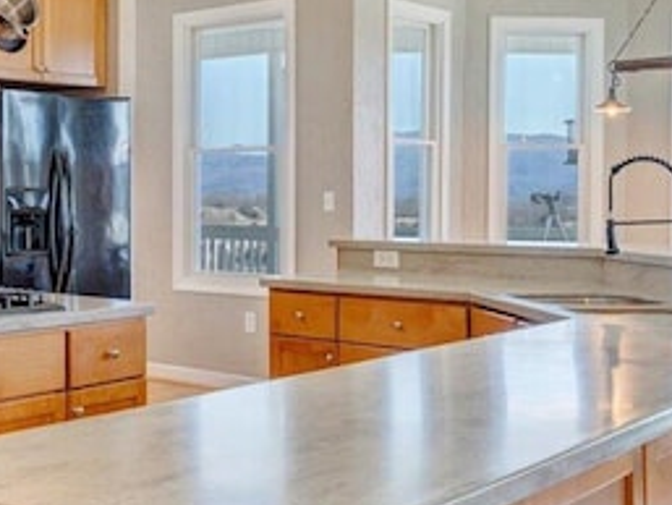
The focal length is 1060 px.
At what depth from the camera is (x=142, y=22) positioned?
6998 millimetres

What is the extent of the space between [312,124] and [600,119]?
2090 mm

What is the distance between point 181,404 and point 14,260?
10.7ft

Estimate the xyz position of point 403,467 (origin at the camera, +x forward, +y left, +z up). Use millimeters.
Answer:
(1372, -79, -266)

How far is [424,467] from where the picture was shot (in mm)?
1376

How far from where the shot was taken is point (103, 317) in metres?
3.15

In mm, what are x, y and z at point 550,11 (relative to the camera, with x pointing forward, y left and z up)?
(7222, -1372, 1578)

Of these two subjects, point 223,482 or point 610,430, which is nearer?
point 223,482

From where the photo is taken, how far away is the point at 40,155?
480 cm

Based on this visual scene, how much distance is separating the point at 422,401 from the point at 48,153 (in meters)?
3.45

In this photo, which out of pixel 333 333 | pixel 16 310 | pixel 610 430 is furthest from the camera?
pixel 333 333

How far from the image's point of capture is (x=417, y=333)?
3862mm

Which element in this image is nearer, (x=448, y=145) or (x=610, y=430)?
(x=610, y=430)

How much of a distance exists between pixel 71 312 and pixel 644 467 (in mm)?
1794

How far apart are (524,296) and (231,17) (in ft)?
11.6

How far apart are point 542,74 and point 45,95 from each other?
12.1 feet

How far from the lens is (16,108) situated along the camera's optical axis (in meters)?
4.66

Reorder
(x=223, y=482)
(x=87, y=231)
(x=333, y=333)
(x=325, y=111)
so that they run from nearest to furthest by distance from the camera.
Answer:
(x=223, y=482) → (x=333, y=333) → (x=87, y=231) → (x=325, y=111)

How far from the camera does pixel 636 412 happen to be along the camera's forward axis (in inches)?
69.6

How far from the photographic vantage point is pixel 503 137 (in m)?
7.22

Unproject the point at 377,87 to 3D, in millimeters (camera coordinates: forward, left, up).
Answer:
(6334, -233, 969)

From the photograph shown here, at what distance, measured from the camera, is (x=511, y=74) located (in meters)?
7.26
